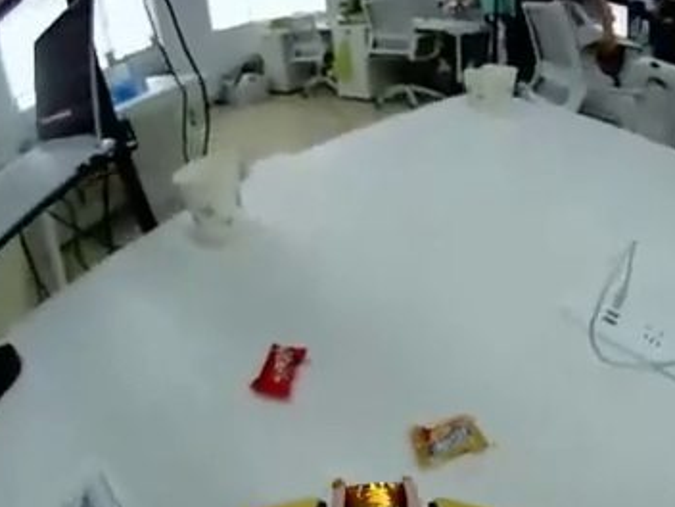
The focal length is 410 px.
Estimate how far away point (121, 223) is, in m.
2.17
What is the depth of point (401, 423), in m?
0.26
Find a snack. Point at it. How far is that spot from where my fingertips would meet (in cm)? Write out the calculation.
Where the fingertips would meet: at (412, 477), depth ≈ 12.8 cm
Snack: at (455, 436), depth ≈ 23.9 cm
Forward = object depth - fingertip depth = 23.9 - 12.8 = 11.1 cm
Right of the fingertips ≈ 3.6 cm
Down from the fingertips ≈ 2.2 cm
Distance = √(forward² + right² + down²) = √(11.1² + 3.6² + 2.2²) = 11.9 cm
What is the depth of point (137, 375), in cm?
29.5
